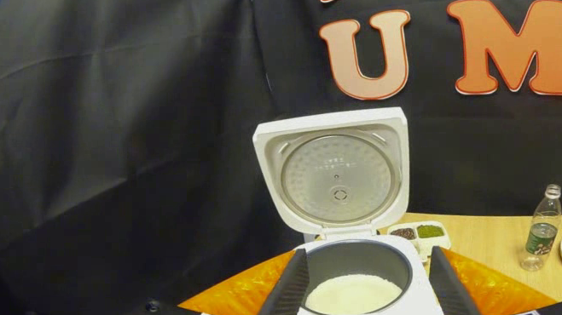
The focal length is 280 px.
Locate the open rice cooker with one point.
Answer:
(364,311)

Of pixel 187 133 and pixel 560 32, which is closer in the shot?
pixel 560 32

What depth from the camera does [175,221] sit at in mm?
793

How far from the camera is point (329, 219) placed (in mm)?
494

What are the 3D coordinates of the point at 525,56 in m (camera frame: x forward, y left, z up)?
(0.409, -0.563, 0.282)

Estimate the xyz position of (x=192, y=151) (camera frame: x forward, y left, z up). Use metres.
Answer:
(0.853, 0.290, 0.020)

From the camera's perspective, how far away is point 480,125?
570mm

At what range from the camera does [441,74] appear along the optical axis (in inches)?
24.08

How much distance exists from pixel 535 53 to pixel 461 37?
20.6 centimetres

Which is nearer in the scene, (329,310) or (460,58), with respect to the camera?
(329,310)

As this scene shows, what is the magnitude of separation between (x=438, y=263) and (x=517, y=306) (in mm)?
57

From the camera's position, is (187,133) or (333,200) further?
(187,133)

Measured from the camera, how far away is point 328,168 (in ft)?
1.435

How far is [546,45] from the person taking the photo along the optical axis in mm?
355

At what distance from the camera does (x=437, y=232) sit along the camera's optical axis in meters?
0.597

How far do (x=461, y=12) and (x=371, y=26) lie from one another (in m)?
0.294

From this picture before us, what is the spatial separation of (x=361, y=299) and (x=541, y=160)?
58.9 centimetres

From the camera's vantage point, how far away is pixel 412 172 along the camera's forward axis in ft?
2.549
